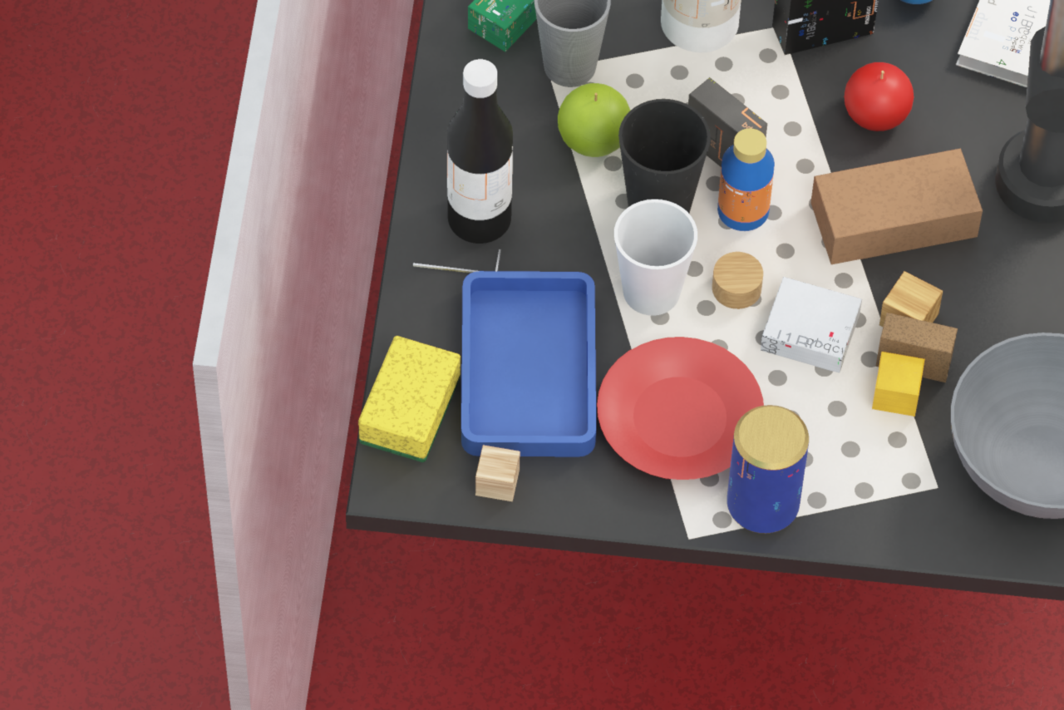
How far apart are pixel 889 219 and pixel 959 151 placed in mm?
105

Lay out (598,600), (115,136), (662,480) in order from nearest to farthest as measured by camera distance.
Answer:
(662,480), (598,600), (115,136)

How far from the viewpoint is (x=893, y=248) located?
3745 mm

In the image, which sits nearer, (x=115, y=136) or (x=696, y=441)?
(x=696, y=441)

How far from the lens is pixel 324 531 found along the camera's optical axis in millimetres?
4529

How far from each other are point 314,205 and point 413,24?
98.7cm

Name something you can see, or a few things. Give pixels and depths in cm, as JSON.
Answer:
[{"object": "cube", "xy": [912, 299], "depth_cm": 367.7}, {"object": "hex key", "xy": [459, 269], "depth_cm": 373.3}]

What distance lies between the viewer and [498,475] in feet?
11.748

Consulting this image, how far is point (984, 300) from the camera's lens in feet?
12.226

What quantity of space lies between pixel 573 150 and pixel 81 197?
1.213 metres

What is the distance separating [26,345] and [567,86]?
1.136m

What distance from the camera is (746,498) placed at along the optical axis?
3545 millimetres

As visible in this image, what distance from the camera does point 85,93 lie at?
4951mm

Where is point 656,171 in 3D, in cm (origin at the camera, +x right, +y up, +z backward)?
(11.4, 16.8, -365.9)

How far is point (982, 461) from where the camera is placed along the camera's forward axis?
3619 millimetres

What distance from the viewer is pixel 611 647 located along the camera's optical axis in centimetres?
455.5

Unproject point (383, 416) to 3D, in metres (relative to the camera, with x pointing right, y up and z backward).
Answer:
(-0.134, -0.055, -3.606)
